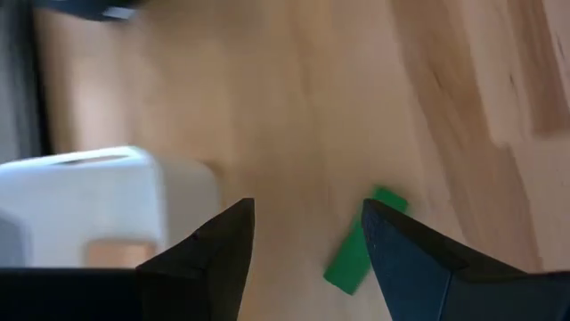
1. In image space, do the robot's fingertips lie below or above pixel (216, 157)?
Below
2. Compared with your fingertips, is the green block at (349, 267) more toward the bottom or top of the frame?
Bottom
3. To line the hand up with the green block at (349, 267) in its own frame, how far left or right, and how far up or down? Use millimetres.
Right by 32 mm, down by 76 mm
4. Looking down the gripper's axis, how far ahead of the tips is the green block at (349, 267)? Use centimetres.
6.1 cm
